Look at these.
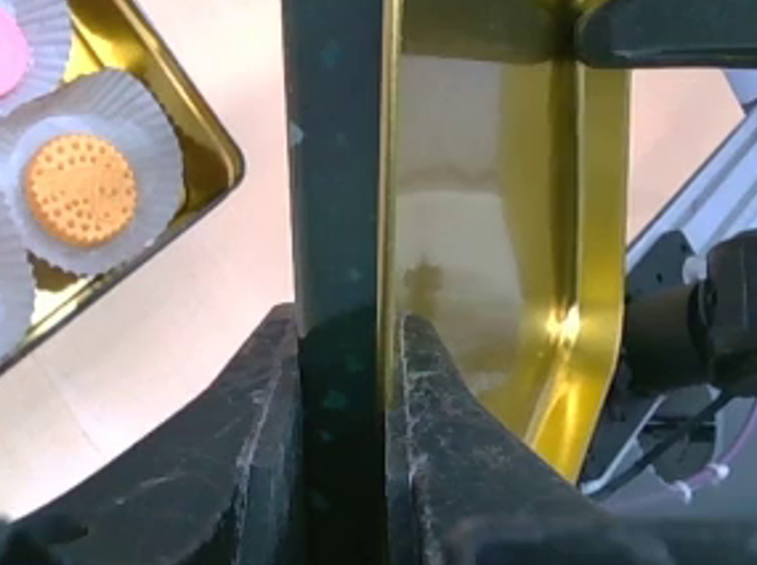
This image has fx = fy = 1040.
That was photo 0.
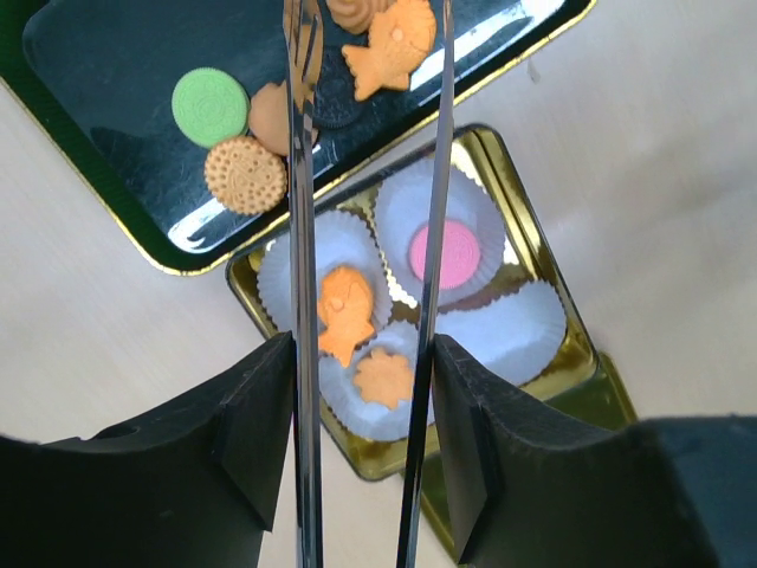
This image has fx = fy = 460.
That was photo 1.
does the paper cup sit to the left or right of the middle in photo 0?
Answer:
Left
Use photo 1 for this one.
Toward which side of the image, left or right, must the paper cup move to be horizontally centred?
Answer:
Left
